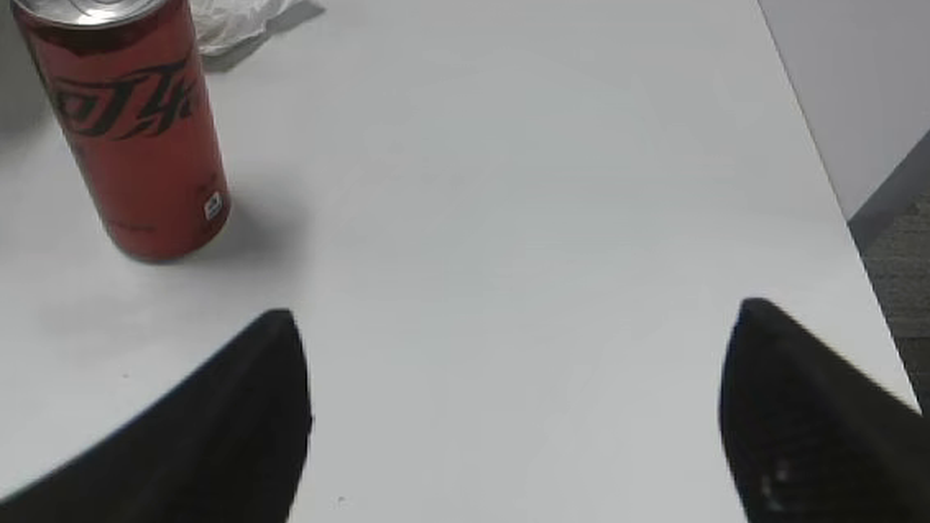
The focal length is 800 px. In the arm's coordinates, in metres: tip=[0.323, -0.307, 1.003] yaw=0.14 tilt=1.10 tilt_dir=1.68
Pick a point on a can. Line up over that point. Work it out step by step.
Can: at (101, 7)
Where the gripper would land: below the picture
Offset right in the picture ≈ -0.133 m
Offset up in the picture ≈ 0.168 m
Picture right, in the arm's axes = (cos(yaw), sin(yaw)) = (cos(0.14), sin(0.14)) = (0.990, 0.140)
Picture up, in the arm's axes = (-sin(yaw), cos(yaw)) = (-0.140, 0.990)
Move = offset right · picture right + offset up · picture up = -0.133 · (0.990, 0.140) + 0.168 · (-0.140, 0.990) = (-0.155, 0.148) m
New position = tip + move = (0.323, -0.307) + (-0.155, 0.148) = (0.168, -0.159) m
Length of the move = √((-0.155)² + 0.148²) = 0.214 m
Lined up to begin with (within 0.02 m)? 0.214 ≥ 0.02, so no
